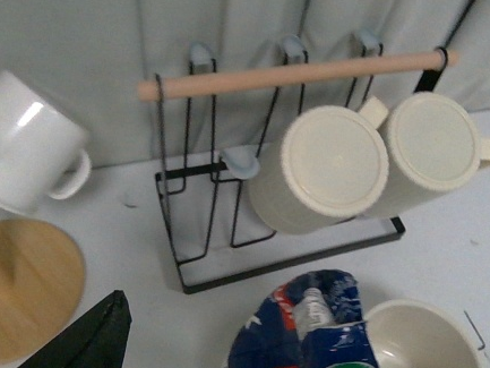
<question>How far off is the cup located at [9, 148] from the hand's fingertips?</question>
<answer>234 mm.</answer>
